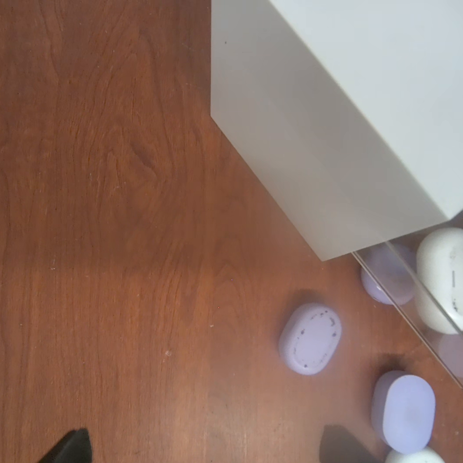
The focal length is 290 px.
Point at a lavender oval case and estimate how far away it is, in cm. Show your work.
Location: (312, 332)
Opposite edges: (292, 369), (327, 307)
Span in the image = sqrt((327 - 292)^2 + (369 - 307)^2) = 71 px
Physical span ≈ 5.6 cm
Depth = focal length * physical span / span in the image = 290 * 5.6 / 71 = 22.9 cm
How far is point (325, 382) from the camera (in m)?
0.265
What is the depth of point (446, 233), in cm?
20.2
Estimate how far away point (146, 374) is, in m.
0.265
